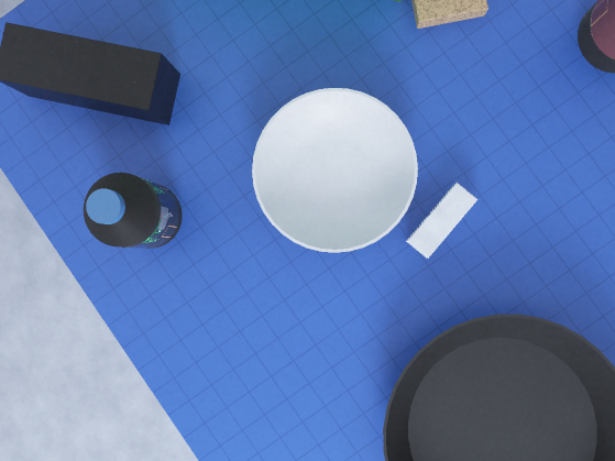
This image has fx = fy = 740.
What depth would a depth sensor at the camera report for the bowl near (335, 169)?
Options: 764 mm | 381 mm | 1533 mm | 190 mm
764 mm

Given the bottle near (131, 211) and pixel (463, 306), return the one closer to the camera.
Options: pixel (463, 306) | the bottle near (131, 211)
the bottle near (131, 211)

How far is the block near (87, 73) from me, looking through this camera?
Options: 704 mm | 333 mm | 1490 mm
704 mm

